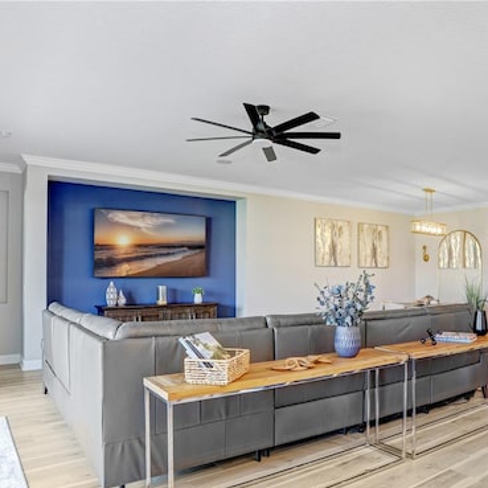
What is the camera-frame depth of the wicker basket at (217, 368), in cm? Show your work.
Edge pixels: (183, 366), (249, 366)
Actual span across the view ≈ 32.2 cm
Span in pixels = 249 − 183 = 66 px
Focal length ≈ 450 px
Depth = focal length × actual span / span in pixels = 450 × 32.2 / 66 = 219.5 cm
